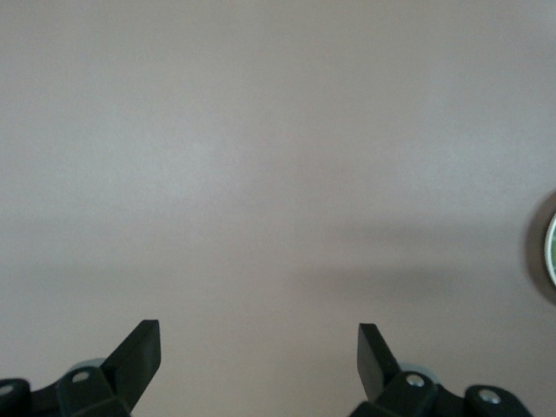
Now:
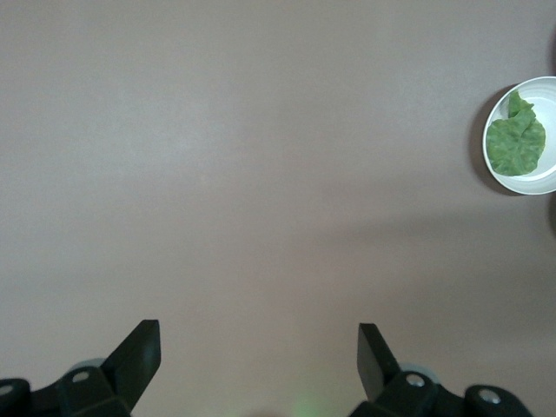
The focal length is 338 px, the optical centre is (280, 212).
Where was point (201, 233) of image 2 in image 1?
[179, 302]
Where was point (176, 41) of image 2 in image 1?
[189, 69]
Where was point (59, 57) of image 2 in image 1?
[47, 67]
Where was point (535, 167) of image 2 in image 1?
out of view
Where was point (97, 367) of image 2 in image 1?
on the gripper
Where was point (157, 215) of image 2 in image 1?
[128, 272]
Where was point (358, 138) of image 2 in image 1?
[391, 215]
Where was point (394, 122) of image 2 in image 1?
[438, 202]
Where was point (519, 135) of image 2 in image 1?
out of view
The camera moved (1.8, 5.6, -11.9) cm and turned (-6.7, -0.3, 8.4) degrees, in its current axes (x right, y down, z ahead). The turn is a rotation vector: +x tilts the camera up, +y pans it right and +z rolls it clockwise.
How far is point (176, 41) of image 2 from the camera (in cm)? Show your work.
Same point in image 1: (189, 69)
Lens distortion: small
Without the rotation = (189, 69) rotated by (6.7, 0.3, -8.4) degrees = (162, 36)
Shift in x = 162 − 176 = -14 px
Pixels from centre = 162 − 280 = -118 px
Depth = (focal length × move right − pixels from centre × move ahead) ÷ shift = (338 × 1.8 − (-118) × (-11.9)) ÷ (-14) = (608.4 − 1404.2) ÷ (-14) = -795.8 ÷ (-14) = 56.8 cm
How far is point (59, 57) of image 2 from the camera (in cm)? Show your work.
Same point in image 1: (47, 67)
Lens distortion: small
Without the rotation = (47, 67) rotated by (6.7, 0.3, -8.4) degrees = (15, 57)
Shift in x = 15 − 59 = -44 px
Pixels from centre = 15 − 280 = -265 px
Depth = (focal length × move right − pixels from centre × move ahead) ÷ shift = (338 × 1.8 − (-265) × (-11.9)) ÷ (-44) = (608.4 − 3153.5) ÷ (-44) = -2545.1 ÷ (-44) = 57.8 cm
